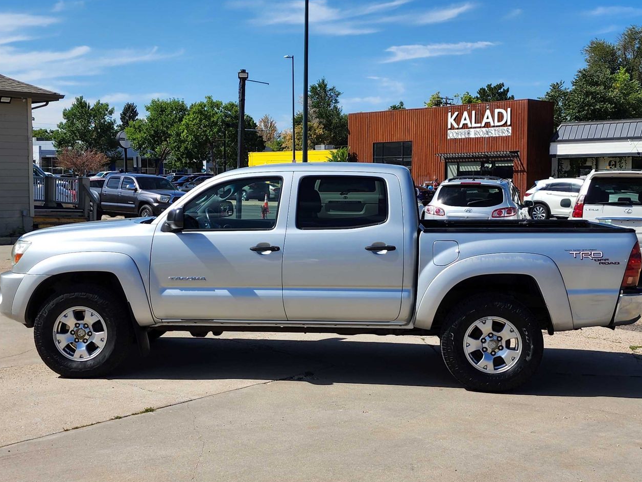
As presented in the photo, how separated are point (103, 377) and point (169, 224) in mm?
1537

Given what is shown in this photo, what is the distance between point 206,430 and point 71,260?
217cm

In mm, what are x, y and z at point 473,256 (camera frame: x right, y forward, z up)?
(1274, 6047, -128)

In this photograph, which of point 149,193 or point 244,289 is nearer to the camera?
point 244,289

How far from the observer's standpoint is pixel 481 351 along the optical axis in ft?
20.2

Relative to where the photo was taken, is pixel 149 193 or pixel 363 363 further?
pixel 149 193

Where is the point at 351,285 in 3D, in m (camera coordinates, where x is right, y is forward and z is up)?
(0.26, 6.16, -0.38)

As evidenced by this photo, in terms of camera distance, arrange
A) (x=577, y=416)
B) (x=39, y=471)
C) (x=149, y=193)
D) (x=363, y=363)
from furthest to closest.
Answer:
(x=149, y=193) → (x=363, y=363) → (x=577, y=416) → (x=39, y=471)

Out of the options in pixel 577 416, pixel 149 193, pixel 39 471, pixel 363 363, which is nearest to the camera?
pixel 39 471

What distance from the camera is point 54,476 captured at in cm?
433

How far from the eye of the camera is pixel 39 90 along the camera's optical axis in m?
19.5

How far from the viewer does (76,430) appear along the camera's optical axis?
5.17 meters

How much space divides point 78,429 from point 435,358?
3.70 m

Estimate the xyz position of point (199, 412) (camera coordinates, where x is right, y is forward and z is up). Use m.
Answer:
(-0.93, 5.55, -1.32)

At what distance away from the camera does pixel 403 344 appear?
8123mm

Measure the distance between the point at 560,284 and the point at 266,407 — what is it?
261cm

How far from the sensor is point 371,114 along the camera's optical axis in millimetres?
49676

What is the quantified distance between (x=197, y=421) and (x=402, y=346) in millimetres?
3244

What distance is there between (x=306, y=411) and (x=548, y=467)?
1.88 metres

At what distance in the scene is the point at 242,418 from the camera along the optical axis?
543 cm

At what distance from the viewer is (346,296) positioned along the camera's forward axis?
6159mm

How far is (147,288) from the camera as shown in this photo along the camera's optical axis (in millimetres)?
6343

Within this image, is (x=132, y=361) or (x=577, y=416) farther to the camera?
(x=132, y=361)
